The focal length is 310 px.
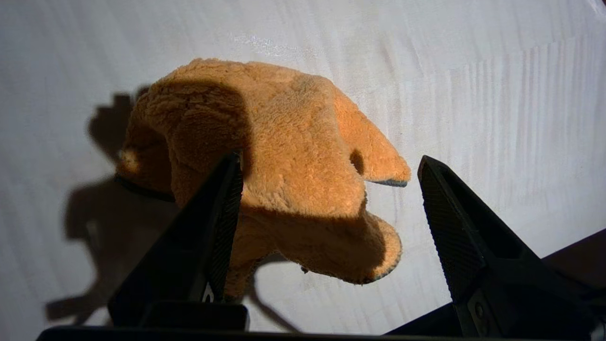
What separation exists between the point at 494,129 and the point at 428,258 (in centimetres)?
12.3

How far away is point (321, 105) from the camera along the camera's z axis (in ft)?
0.44

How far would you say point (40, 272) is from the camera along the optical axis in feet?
0.58

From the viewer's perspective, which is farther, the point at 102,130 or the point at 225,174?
the point at 102,130

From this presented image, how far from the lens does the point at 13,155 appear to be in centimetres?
16.2

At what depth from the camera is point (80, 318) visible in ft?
0.61

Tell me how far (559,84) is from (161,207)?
34.4cm

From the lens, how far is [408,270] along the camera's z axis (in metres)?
0.26

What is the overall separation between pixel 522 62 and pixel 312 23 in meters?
0.19

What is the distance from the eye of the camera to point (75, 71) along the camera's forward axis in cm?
16.4

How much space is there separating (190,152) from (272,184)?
0.129 feet

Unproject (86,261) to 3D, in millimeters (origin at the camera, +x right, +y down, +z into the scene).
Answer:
(-131, 52, 182)

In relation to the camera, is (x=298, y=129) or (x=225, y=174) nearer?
(x=225, y=174)

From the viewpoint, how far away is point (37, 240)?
0.17 meters

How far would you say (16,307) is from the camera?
0.17 metres

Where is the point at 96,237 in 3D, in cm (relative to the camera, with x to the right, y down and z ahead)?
(-12.4, 3.8, 18.1)

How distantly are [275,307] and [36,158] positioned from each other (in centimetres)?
17.5

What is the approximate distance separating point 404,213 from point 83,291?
22.6cm

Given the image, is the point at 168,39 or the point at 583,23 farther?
the point at 583,23

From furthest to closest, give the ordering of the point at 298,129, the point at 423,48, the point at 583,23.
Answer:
the point at 583,23 > the point at 423,48 > the point at 298,129

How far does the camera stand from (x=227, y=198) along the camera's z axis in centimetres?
9.8

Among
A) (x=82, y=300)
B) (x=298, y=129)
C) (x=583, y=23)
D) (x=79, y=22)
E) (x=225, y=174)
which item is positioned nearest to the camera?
(x=225, y=174)

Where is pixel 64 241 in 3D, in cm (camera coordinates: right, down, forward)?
(-14.0, 3.9, 17.6)
